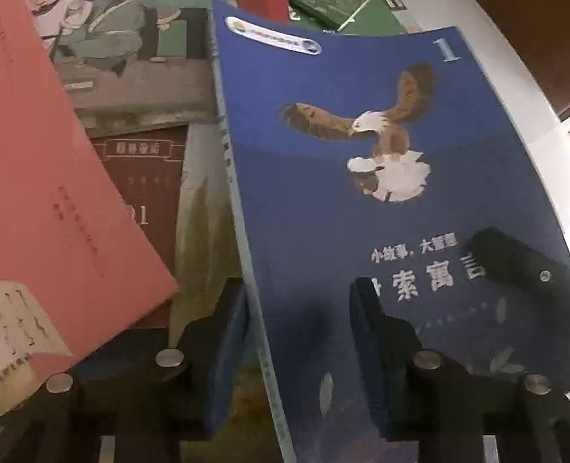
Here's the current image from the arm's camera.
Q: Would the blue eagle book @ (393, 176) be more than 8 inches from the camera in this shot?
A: no
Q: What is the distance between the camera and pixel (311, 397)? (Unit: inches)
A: 4.4 inches
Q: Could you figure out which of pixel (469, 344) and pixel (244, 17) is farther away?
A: pixel (244, 17)
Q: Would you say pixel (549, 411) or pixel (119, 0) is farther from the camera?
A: pixel (119, 0)
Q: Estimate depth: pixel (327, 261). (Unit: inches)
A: 5.5 inches
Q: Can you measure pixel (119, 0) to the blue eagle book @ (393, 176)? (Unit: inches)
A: 6.6 inches
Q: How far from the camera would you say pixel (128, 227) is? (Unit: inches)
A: 5.0 inches
